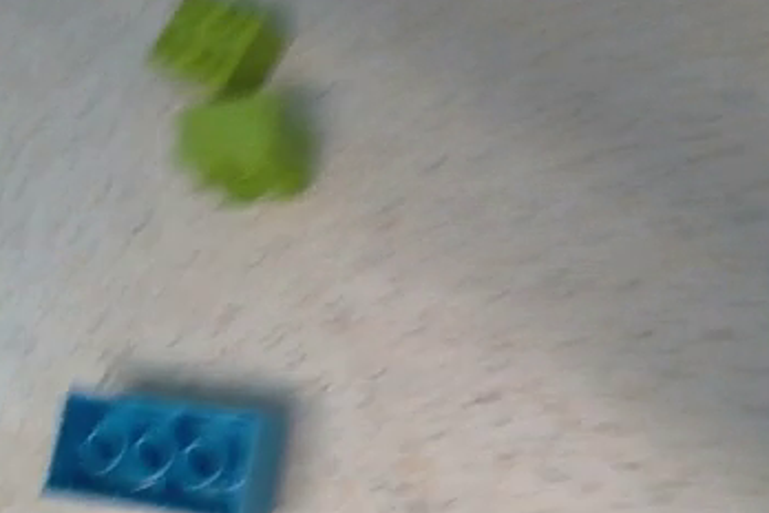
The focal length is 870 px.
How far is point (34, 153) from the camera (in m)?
0.306
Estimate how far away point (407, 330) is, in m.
0.267
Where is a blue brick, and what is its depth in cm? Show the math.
Location: (169, 454)
Endpoints: (57, 435), (283, 464)
Size in the image = sqrt((283 - 57)^2 + (464 - 435)^2) = 228 px
True size ≈ 6.7 cm
Depth = focal length * true size / size in the image = 870 * 6.7 / 228 = 25.6 cm
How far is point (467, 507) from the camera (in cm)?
25.2
